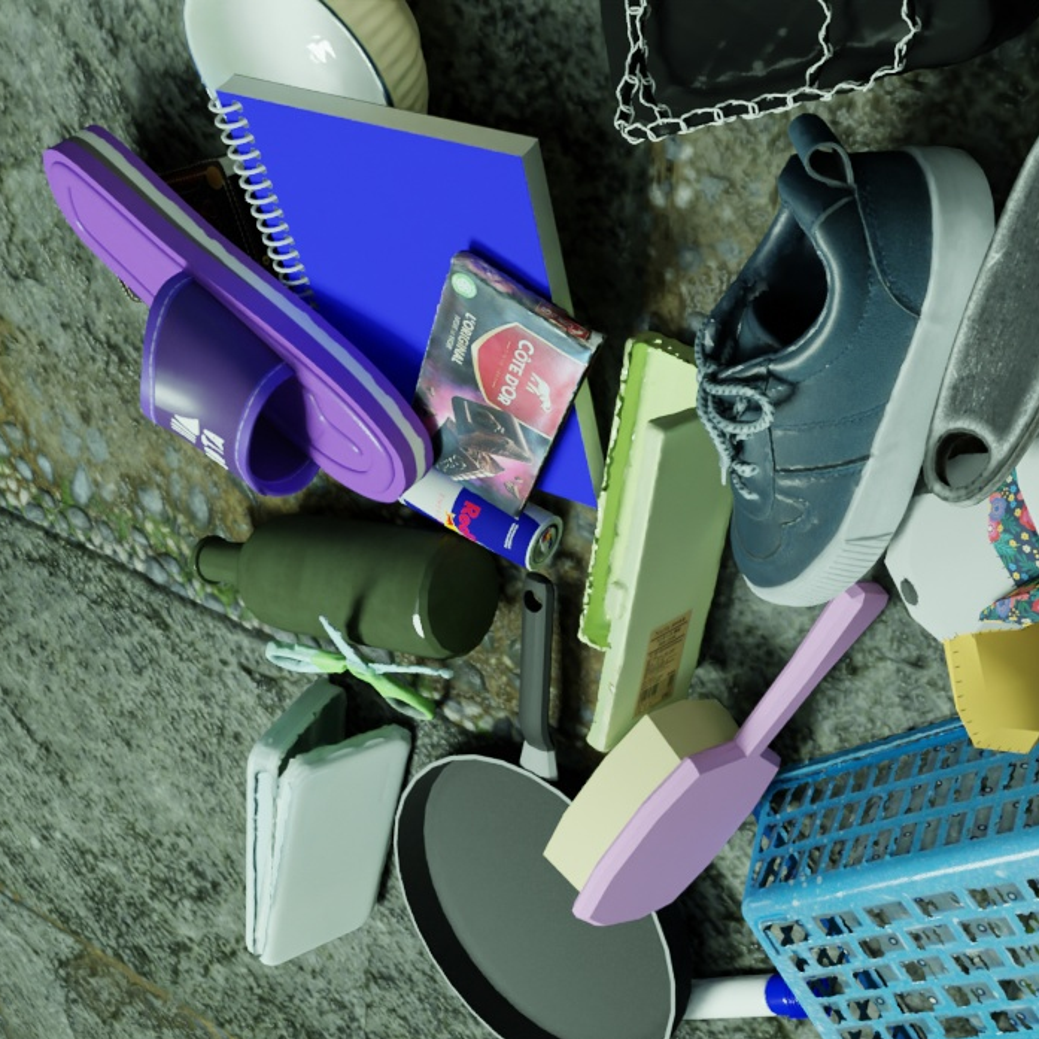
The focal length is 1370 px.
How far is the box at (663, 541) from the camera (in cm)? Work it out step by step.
Edges: (674, 339), (605, 750)
Real span parallel to the image plane ≈ 20.3 cm
Apparent span = √((674 − 605)² + (750 − 339)²) = 417 px
Distance = focal length × real span / apparent span = 1370 × 20.3 / 417 = 66.7 cm
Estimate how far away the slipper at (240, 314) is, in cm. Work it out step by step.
Edges: (43, 152), (419, 479)
Real span parallel to the image plane ≈ 25.6 cm
Apparent span = √((419 − 43)² + (479 − 152)²) = 498 px
Distance = focal length × real span / apparent span = 1370 × 25.6 / 498 = 70.4 cm
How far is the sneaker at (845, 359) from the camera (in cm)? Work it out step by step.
Edges: (895, 148), (758, 598)
Real span parallel to the image plane ≈ 18.7 cm
Apparent span = √((895 − 758)² + (598 − 148)²) = 470 px
Distance = focal length × real span / apparent span = 1370 × 18.7 / 470 = 54.5 cm
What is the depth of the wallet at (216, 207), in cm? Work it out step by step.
Edges: (168, 170), (270, 272)
Real span parallel to the image plane ≈ 8.1 cm
Apparent span = √((270 − 168)² + (272 − 170)²) = 144 px
Distance = focal length × real span / apparent span = 1370 × 8.1 / 144 = 77.1 cm
